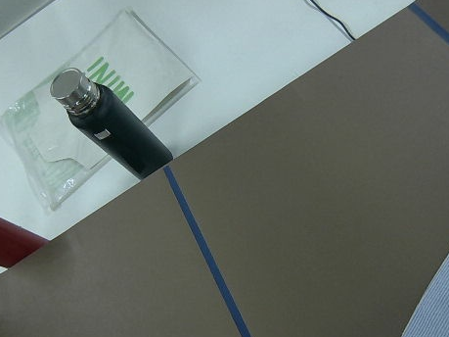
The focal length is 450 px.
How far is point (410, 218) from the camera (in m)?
0.501
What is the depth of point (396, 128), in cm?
54.9
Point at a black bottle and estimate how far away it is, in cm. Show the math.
Location: (96, 111)
Opposite edges: (92, 140), (126, 106)
Size in the image = √((126 - 92)² + (140 - 106)²) = 48 px
Physical size ≈ 6.7 cm
Depth = focal length × physical size / size in the image = 450 × 6.7 / 48 = 62.8 cm
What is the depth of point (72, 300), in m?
0.600
